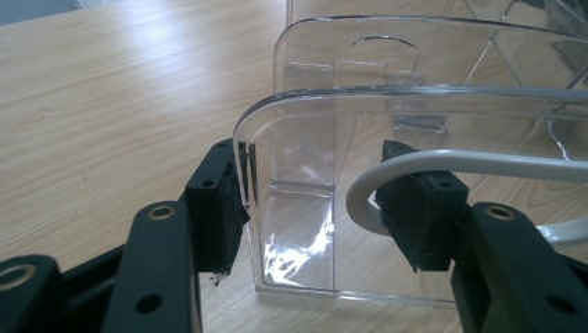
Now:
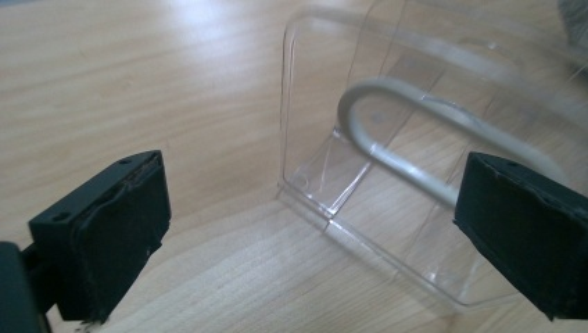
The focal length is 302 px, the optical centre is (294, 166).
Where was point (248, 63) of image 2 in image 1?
[180, 83]
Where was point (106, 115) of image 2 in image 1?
[13, 152]
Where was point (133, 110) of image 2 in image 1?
[47, 143]
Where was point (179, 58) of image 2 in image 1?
[104, 85]
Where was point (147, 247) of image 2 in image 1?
on the gripper
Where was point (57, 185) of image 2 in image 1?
out of view
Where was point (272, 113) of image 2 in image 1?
[205, 131]
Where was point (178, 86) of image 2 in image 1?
[101, 114]
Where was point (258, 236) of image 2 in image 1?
hidden
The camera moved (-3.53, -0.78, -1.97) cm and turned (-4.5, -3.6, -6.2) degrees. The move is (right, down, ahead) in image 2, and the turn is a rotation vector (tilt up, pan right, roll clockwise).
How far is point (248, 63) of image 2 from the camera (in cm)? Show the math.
Match in image 1: (180, 83)
Lens distortion: small
With the camera's turn undone = (180, 83) rotated by (4.5, 3.6, 6.2) degrees = (209, 48)
Shift in x = 209 - 248 = -39 px
Pixels from centre = 209 - 294 = -85 px
Depth = (focal length · move right - pixels from centre · move ahead) / shift = (302 · (-3.53) - (-85) · (-1.97)) / (-39) = (-1066.06 - 167.45) / (-39) = -1233.51 / (-39) = 31.6 cm
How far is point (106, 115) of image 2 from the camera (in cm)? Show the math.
Match in image 1: (13, 152)
Lens distortion: small
With the camera's turn undone = (13, 152) rotated by (4.5, 3.6, 6.2) degrees = (48, 101)
Shift in x = 48 - 106 = -58 px
Pixels from centre = 48 - 294 = -246 px
Depth = (focal length · move right - pixels from centre · move ahead) / shift = (302 · (-3.53) - (-246) · (-1.97)) / (-58) = (-1066.06 - 484.62) / (-58) = -1550.68 / (-58) = 26.7 cm
